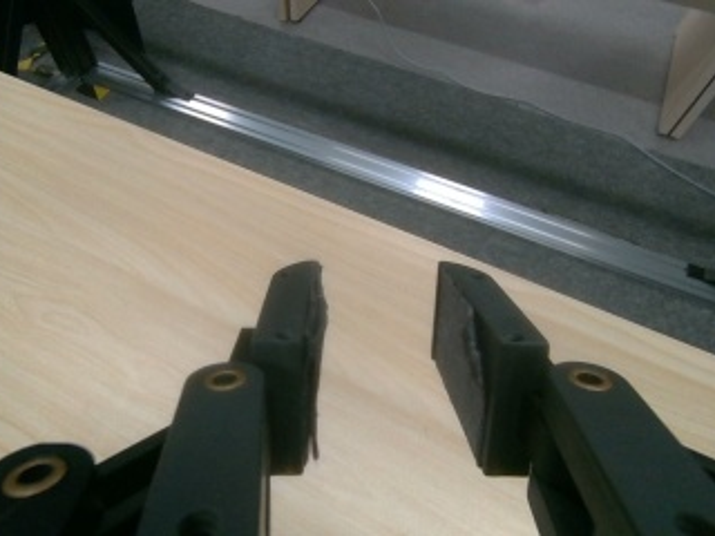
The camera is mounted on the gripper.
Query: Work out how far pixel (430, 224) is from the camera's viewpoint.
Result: Approximately 115.7 cm.
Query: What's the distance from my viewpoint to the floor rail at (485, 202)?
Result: 118.9 cm.
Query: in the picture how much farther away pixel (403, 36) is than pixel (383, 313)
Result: It's 123.5 cm deeper.
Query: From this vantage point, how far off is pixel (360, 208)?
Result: The camera is 116.8 cm from pixel (360, 208).
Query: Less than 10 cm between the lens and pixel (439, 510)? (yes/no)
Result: no
